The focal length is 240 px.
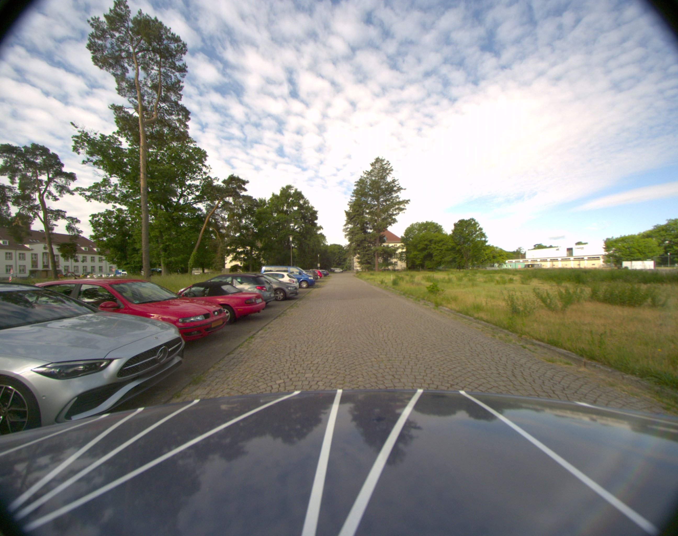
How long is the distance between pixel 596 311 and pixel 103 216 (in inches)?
3252

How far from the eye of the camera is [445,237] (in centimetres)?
6122

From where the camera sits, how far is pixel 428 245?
63912 millimetres

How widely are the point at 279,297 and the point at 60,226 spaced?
5218cm

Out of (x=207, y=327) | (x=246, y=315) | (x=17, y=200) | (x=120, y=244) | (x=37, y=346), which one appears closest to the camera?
(x=37, y=346)

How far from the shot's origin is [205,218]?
50509 mm

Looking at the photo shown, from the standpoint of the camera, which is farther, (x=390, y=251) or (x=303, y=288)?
(x=390, y=251)

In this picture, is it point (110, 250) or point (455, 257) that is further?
point (110, 250)

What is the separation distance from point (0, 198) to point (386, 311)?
56272mm

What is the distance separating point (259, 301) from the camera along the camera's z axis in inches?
303

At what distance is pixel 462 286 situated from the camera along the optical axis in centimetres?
1686

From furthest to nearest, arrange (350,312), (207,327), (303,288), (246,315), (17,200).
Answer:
(17,200)
(303,288)
(350,312)
(246,315)
(207,327)

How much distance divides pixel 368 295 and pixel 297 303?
4225 millimetres

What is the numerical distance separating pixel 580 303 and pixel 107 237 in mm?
83126

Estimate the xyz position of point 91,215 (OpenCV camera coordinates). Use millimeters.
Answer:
(-56607, -12541, 54097)

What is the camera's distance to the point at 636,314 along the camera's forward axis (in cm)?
692

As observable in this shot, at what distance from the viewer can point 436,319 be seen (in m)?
7.63

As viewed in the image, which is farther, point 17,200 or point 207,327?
point 17,200

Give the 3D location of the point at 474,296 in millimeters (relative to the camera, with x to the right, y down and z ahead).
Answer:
(6837, 1318, 12120)

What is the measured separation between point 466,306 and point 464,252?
4664 cm

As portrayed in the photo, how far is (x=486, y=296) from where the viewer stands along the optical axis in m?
12.0

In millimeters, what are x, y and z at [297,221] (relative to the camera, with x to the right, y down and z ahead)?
(-11906, -13881, 66609)

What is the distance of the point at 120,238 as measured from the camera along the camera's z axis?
5477cm
